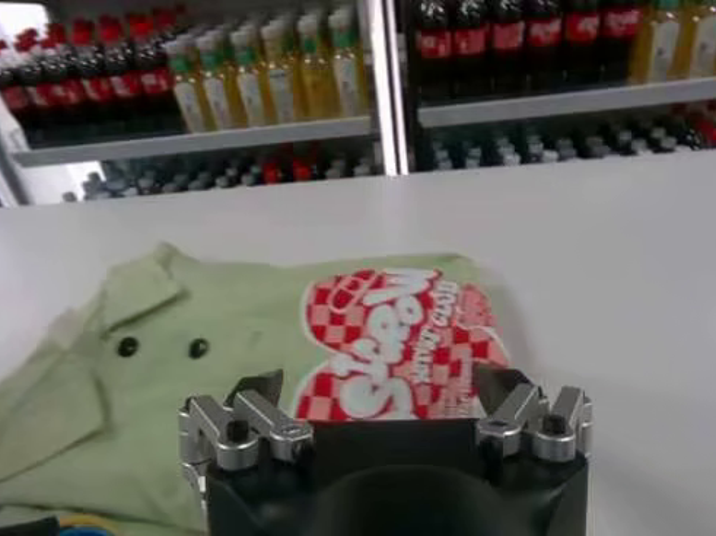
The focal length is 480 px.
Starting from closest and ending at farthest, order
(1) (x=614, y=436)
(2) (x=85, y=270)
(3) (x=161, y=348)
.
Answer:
(1) (x=614, y=436), (3) (x=161, y=348), (2) (x=85, y=270)

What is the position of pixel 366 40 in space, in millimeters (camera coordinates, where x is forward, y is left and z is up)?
(870, -16, 416)

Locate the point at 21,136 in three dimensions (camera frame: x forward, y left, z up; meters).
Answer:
(1.199, 0.839, 0.328)

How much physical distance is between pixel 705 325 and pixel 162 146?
43.74 inches

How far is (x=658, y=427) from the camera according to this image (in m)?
0.231

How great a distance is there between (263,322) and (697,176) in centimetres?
42.9

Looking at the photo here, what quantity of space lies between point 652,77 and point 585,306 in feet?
2.831

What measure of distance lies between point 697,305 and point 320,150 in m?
1.070

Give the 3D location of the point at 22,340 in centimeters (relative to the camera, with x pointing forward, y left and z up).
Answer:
(36.1, 25.2, -5.4)

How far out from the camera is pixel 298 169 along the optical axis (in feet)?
3.771

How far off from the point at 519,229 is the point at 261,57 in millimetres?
845

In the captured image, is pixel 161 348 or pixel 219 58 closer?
pixel 161 348

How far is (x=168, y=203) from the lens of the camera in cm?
55.4

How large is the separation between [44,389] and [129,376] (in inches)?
2.09

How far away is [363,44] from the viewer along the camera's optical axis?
2.891ft

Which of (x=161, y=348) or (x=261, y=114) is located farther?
(x=261, y=114)

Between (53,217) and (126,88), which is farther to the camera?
(126,88)

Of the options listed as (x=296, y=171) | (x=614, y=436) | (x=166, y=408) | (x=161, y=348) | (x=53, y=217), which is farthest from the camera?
(x=296, y=171)

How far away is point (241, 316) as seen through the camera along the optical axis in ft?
1.044

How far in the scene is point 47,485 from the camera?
243 mm

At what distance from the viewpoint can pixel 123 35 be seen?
1055 millimetres

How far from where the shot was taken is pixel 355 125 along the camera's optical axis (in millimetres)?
1031

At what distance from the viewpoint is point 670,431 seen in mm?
228
